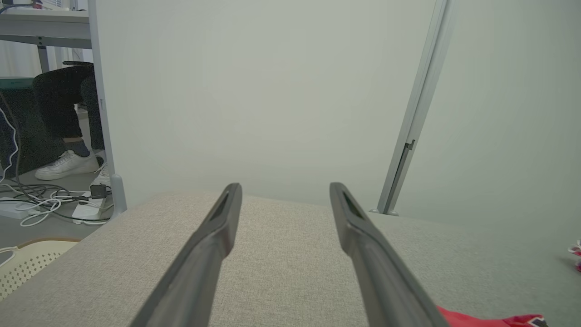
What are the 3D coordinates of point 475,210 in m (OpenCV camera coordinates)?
(0.637, 0.183, 0.748)

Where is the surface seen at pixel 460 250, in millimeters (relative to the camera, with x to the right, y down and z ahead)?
(298, 163, 381)

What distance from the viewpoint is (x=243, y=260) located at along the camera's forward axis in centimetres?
30.5

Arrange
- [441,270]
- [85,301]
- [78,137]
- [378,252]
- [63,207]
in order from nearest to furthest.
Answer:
1. [378,252]
2. [85,301]
3. [441,270]
4. [63,207]
5. [78,137]

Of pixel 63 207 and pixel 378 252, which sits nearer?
pixel 378 252

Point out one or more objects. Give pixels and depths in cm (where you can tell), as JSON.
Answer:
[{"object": "grey padded table", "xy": [281, 254], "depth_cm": 32.5}, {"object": "pale wall", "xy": [272, 90], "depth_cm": 64.6}, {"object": "white shoe", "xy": [68, 165], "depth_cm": 137.0}, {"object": "red garment", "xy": [490, 321]}]

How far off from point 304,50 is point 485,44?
1.538ft

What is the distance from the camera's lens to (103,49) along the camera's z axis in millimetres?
620

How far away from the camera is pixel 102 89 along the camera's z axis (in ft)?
2.172

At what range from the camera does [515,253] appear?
1.300 feet

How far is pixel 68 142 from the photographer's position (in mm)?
1312

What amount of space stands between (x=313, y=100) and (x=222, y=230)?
61.2 centimetres

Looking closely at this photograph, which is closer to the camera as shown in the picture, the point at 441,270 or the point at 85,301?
the point at 85,301

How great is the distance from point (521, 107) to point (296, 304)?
0.802 metres

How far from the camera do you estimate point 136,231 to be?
0.353m

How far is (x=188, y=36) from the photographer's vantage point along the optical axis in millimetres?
600

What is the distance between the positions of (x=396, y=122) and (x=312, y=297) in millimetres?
566

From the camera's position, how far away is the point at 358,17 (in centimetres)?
56.4
